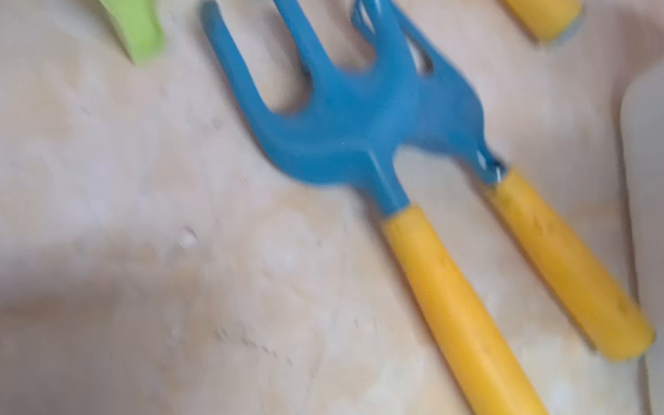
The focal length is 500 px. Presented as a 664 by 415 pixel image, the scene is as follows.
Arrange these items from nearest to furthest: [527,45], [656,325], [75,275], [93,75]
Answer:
1. [75,275]
2. [93,75]
3. [656,325]
4. [527,45]

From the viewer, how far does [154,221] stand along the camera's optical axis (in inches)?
6.97

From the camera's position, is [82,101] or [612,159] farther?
[612,159]

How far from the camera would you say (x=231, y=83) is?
0.20 metres

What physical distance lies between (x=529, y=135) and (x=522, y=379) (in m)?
0.13

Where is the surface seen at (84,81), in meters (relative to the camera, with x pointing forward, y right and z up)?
(0.178, -0.093, 0.044)

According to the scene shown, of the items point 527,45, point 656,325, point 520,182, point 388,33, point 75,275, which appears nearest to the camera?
point 75,275

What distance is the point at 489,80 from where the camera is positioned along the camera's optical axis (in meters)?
0.29

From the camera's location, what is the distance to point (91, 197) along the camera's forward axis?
168 millimetres

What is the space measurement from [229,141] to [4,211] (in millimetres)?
86

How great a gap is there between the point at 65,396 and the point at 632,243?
0.30m

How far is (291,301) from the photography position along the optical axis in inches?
7.70

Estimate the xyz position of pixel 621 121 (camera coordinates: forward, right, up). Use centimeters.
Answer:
(32.5, 16.6, 4.6)

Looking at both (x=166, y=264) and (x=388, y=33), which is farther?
(x=388, y=33)

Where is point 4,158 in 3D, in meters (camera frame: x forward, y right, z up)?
(0.157, -0.111, 0.016)

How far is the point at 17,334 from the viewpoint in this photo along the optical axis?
0.14 meters

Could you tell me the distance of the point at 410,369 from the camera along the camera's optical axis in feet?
0.70

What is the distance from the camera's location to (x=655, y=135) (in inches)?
11.77

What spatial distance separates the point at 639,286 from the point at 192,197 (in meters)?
0.24

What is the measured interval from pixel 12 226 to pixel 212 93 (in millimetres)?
90

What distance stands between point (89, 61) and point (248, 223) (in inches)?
3.27

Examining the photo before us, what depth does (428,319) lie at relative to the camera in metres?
0.21
